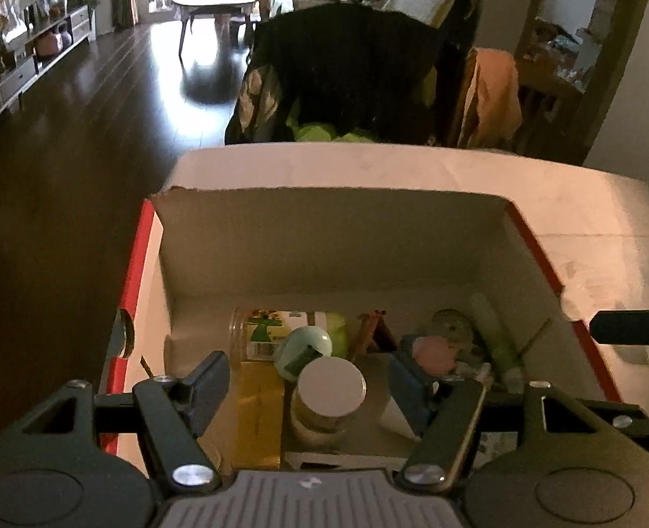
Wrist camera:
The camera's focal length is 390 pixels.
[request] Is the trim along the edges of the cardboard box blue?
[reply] No, the trim on the box's edges is red.
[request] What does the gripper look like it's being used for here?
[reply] It seems to be picking items out of an open box or placing them into it.
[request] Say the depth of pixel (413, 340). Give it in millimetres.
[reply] roughly 284 millimetres
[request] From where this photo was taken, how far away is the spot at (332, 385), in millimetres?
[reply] roughly 215 millimetres
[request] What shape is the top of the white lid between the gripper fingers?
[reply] Round, like a flat disc
